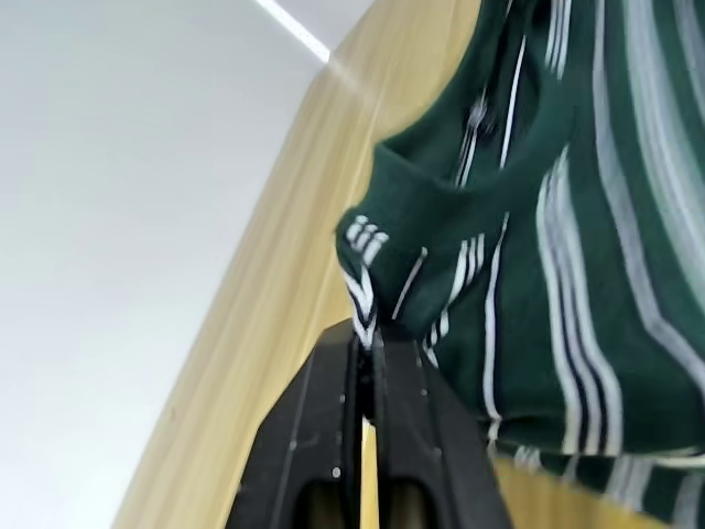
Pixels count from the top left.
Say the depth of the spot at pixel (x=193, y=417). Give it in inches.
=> 19.6
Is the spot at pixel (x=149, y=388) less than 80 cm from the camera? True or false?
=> True
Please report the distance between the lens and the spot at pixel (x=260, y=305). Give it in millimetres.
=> 487
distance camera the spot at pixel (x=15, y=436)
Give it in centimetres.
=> 44.8
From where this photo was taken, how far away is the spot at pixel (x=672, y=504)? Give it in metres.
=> 0.110
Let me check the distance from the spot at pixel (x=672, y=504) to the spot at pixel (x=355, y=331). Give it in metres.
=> 0.128
